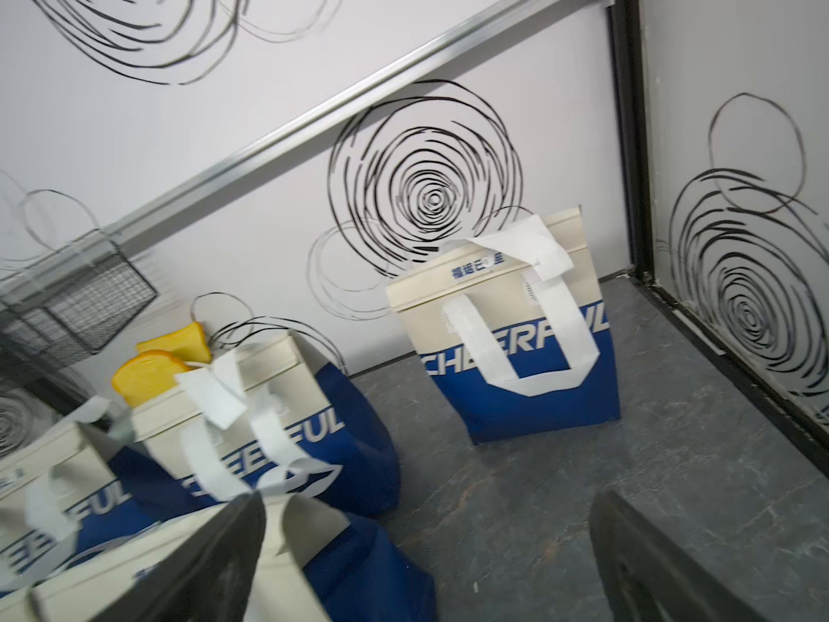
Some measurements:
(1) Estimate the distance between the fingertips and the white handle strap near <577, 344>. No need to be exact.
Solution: 224 millimeters away.
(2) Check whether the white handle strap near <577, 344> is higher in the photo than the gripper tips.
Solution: Yes.
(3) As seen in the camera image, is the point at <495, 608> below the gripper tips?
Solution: Yes.
